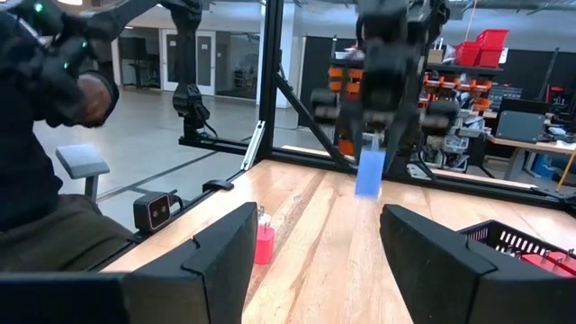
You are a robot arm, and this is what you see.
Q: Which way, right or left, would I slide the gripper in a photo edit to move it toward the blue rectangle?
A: right
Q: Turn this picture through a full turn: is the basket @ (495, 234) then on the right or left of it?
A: right
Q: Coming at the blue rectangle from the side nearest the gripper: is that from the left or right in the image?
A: left
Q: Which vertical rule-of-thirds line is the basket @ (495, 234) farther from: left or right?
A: left
